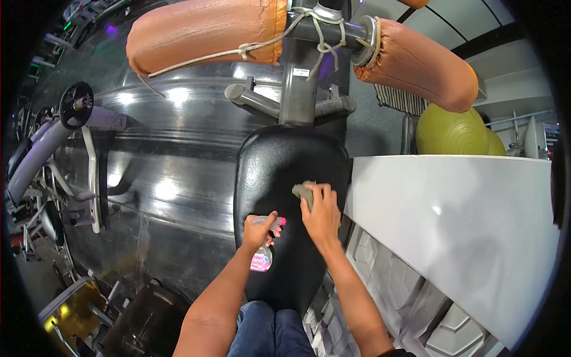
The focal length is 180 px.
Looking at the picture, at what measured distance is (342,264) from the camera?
346 mm

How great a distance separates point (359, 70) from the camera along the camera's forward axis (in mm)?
231

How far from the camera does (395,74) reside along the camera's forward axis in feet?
0.617

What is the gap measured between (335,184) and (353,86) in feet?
2.547

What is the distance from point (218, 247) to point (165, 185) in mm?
505

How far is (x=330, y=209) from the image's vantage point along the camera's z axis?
39.9cm

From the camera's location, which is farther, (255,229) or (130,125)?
(130,125)

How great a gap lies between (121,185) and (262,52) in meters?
1.354

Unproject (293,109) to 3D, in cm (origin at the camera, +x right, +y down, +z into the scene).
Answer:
(2.2, -20.0, 46.6)

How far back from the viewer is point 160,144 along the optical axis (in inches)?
35.14

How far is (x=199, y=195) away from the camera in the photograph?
3.153 feet

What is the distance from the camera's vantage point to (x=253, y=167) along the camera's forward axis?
44.9cm

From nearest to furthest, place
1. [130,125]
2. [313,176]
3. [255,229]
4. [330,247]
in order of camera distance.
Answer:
[330,247]
[255,229]
[313,176]
[130,125]

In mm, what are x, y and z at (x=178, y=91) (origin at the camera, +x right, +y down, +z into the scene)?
(-653, -560, 877)

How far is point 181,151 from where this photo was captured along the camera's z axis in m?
0.910

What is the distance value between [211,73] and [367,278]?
1210 millimetres

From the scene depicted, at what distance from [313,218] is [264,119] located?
1.996 ft

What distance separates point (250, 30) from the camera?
0.500ft

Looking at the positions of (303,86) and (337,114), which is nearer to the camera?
(303,86)

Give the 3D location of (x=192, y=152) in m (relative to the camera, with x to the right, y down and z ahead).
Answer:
(-0.516, -0.168, 0.914)

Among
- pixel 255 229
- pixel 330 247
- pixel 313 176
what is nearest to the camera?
pixel 330 247

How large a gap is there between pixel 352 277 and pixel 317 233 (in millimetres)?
127
